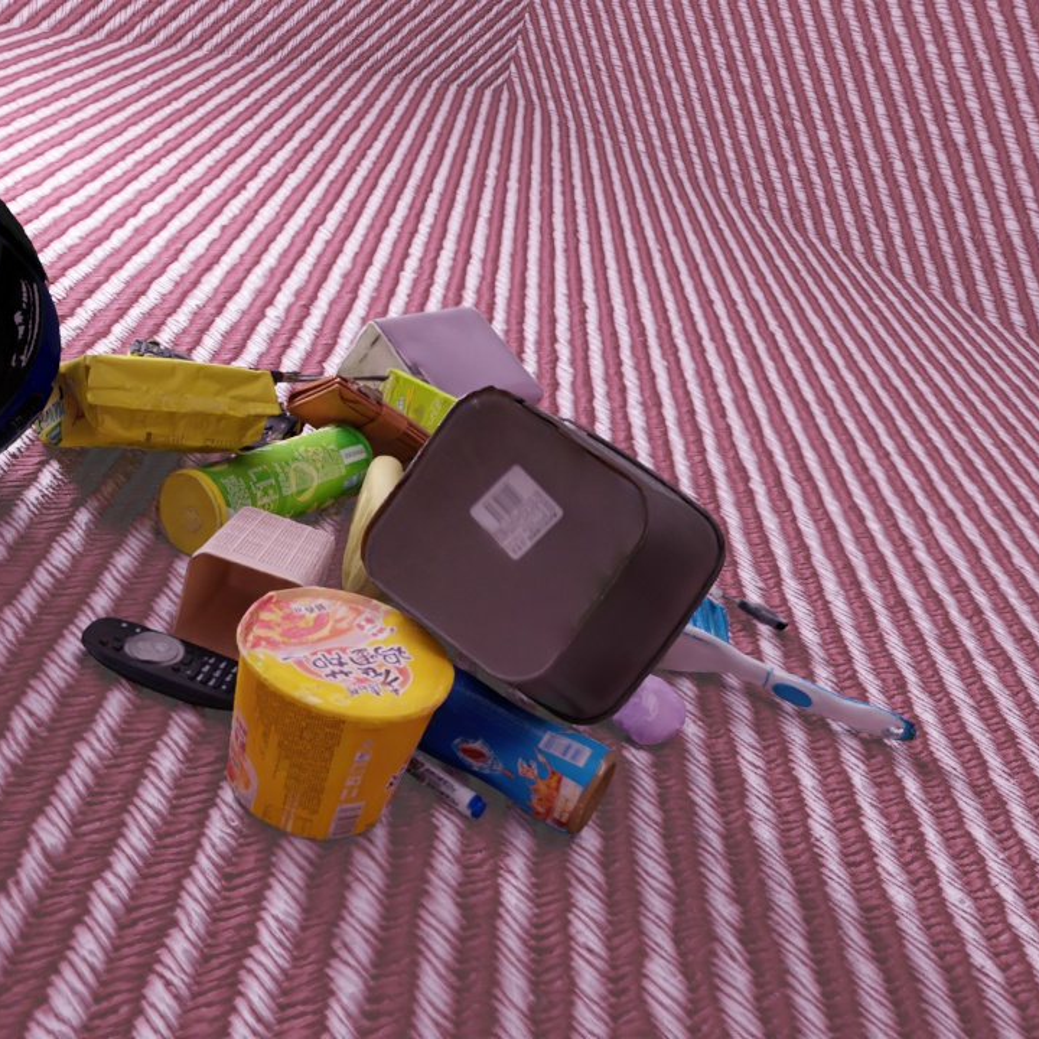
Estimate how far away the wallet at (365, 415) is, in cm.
123.7
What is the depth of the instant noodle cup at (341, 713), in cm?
83.7
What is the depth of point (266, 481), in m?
1.103
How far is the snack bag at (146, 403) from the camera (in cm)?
112.5
